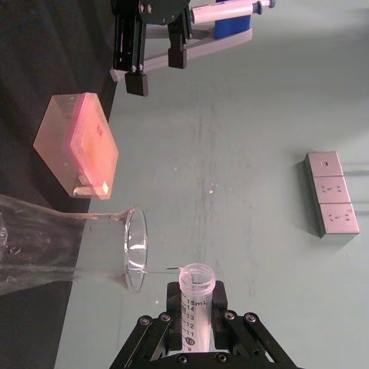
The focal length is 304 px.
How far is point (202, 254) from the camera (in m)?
0.79
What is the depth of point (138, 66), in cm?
24.6
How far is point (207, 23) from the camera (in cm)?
59.0
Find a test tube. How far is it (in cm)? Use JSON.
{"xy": [195, 302], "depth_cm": 14.3}
